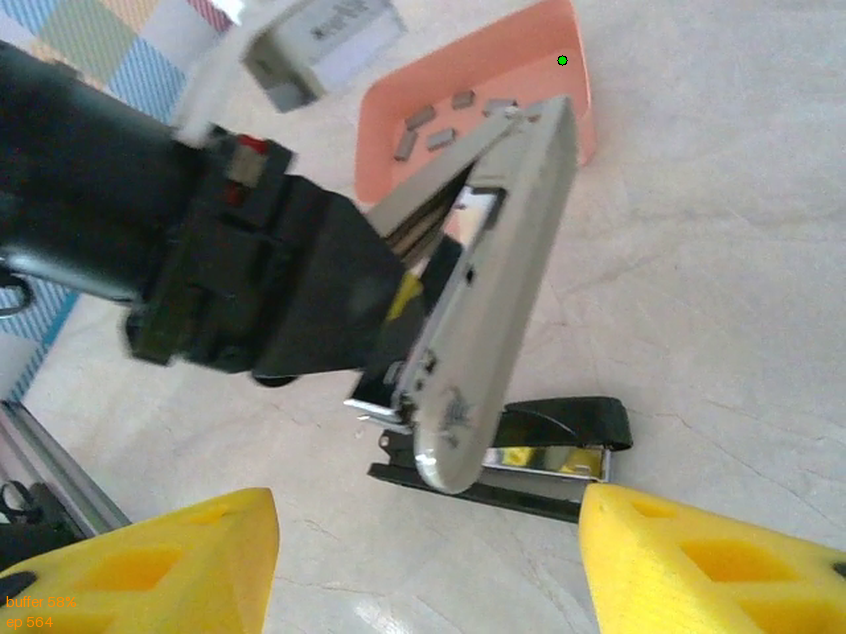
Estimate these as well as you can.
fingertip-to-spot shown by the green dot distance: 40.0 cm
